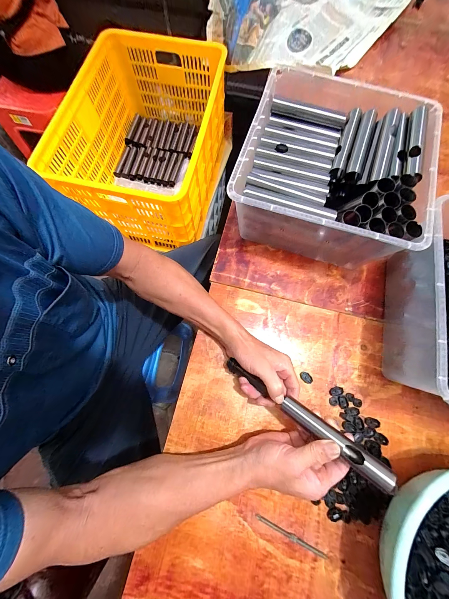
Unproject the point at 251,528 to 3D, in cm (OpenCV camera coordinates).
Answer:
(4.0, 34.3, 33.6)

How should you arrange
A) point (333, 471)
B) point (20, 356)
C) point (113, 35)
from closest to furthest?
1. point (20, 356)
2. point (333, 471)
3. point (113, 35)

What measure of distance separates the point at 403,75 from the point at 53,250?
0.930 meters

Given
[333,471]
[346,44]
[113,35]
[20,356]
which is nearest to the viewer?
[20,356]

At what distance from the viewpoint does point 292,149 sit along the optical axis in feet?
1.390

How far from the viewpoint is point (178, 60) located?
80.3 centimetres

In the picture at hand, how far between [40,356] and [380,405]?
0.522m

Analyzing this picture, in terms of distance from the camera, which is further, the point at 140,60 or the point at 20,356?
the point at 140,60

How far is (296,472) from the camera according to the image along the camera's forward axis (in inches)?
10.67

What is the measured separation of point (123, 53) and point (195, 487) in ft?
4.157

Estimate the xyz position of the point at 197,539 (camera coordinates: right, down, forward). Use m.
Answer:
(-0.040, 0.356, 0.334)

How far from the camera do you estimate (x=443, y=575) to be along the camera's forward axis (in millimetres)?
301

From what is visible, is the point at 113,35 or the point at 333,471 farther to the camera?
the point at 113,35

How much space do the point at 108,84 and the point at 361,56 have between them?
81.1 centimetres

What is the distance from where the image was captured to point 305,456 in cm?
27.7

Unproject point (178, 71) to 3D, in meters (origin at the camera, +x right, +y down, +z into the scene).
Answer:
(-0.165, -0.818, 0.808)

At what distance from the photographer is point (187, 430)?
374mm

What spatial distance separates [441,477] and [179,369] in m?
0.807

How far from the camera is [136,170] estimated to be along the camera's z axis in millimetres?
943

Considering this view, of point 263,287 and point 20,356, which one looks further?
point 263,287

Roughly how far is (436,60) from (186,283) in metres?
0.951

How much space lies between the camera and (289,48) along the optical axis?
611 millimetres

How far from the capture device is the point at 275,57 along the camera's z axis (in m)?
0.612
